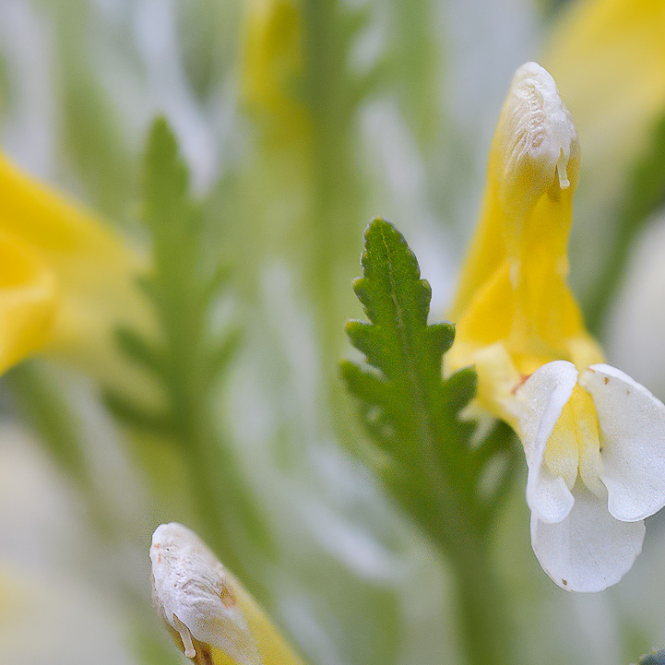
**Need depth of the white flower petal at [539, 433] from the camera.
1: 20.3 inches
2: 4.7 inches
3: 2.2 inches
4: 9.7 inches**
3

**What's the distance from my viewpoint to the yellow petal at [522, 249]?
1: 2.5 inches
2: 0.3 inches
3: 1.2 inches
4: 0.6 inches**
1

